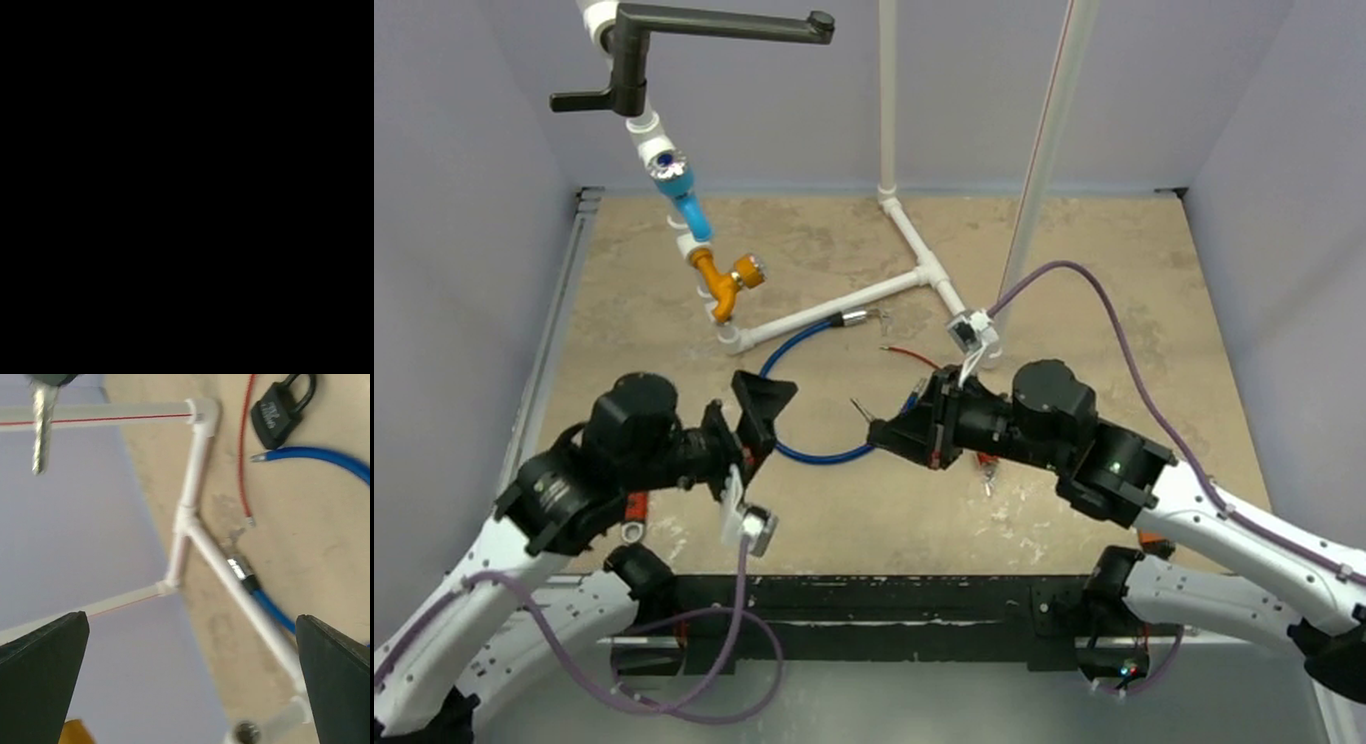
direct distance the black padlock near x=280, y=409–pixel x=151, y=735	617 mm
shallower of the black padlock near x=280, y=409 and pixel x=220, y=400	the black padlock near x=280, y=409
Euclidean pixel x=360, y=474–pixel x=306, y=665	246 mm
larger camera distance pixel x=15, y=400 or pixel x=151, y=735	pixel x=15, y=400
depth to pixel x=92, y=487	834 mm
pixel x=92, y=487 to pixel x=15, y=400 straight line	272 mm
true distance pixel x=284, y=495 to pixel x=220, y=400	178 mm
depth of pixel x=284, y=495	421 mm
